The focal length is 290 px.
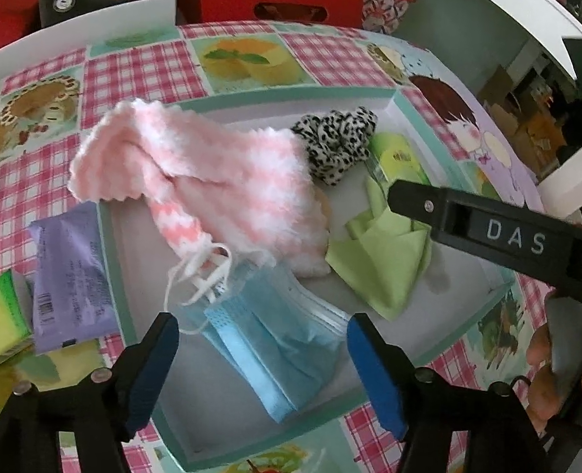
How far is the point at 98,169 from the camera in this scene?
134mm

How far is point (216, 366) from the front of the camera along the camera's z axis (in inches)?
5.99

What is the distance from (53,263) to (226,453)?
0.498 feet

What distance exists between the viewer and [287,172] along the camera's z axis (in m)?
0.156

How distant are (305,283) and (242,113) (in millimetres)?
148

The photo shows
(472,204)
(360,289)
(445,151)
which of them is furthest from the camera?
(445,151)

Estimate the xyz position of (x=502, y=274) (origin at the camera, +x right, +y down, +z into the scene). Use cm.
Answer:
(21.0, 3.5, 23.0)

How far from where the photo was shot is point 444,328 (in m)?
0.201

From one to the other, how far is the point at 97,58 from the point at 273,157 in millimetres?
275

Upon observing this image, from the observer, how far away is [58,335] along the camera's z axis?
0.379 ft

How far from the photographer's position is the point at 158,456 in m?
0.122

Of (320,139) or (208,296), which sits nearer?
(208,296)

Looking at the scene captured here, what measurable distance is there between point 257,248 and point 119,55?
0.285m

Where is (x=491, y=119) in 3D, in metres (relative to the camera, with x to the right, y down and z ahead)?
(0.351, -0.200, 0.383)

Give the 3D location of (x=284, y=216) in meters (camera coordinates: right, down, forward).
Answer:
(-0.003, -0.011, 0.159)

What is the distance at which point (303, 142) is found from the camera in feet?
0.516

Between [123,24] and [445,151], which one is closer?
[445,151]

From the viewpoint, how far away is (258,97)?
22.2 cm

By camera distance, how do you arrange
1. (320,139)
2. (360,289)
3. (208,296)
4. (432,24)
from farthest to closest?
1. (432,24)
2. (320,139)
3. (360,289)
4. (208,296)

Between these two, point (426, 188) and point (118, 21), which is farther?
point (118, 21)

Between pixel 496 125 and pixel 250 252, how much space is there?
47.4cm

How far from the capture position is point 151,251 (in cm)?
16.9

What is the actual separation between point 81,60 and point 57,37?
0.101m
